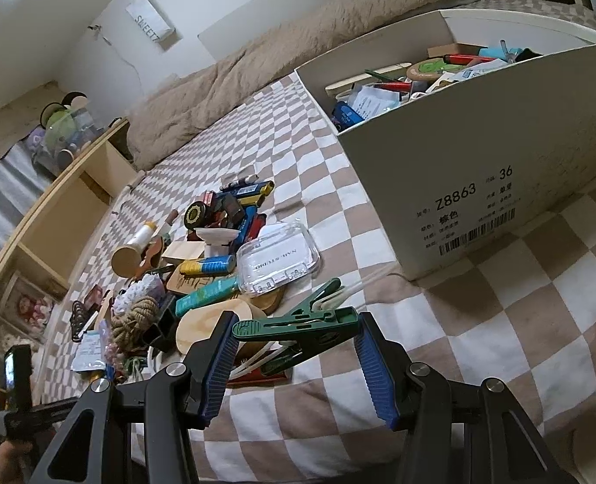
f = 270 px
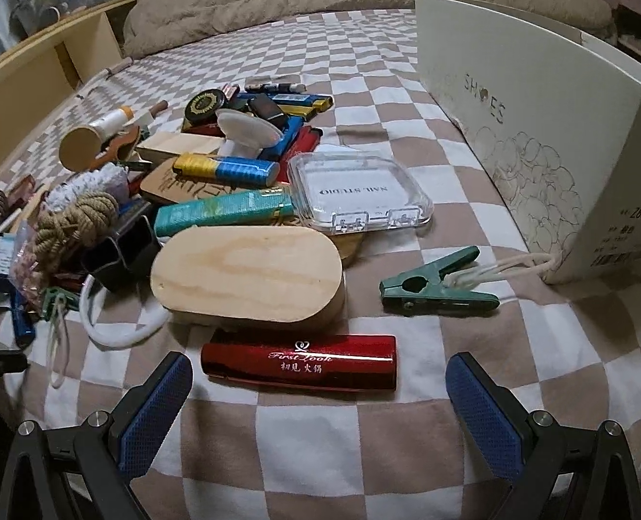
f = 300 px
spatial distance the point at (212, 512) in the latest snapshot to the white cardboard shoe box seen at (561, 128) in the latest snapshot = 9.0 in
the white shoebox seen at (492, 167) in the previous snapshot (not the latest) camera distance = 4.4 in
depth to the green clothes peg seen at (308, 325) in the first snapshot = 4.2 in
